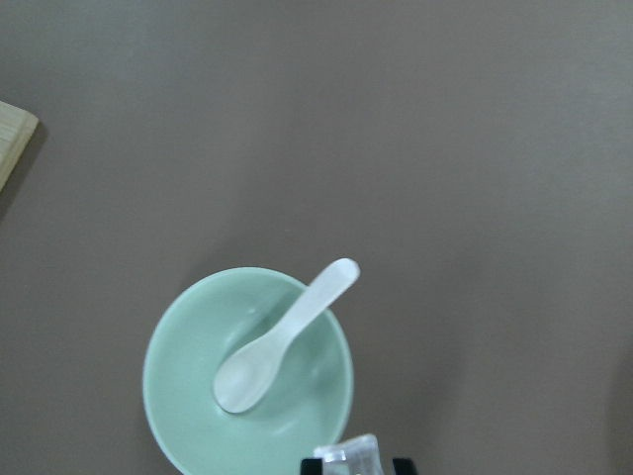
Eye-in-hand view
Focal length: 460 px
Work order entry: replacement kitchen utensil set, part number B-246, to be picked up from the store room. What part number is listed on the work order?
B-246

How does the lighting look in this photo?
Rather dim and soft

How far is the bowl at (183, 381) from where the picture was taken?
The bowl at (183, 381) sits about 30.3cm away.

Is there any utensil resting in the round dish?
Yes, there is one resting in it.

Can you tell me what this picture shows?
A pale green bowl with a white spoon in it sits on a plain grey-brown surface, with part of a gripper at the bottom edge and a bit of a light wooden object at the left.

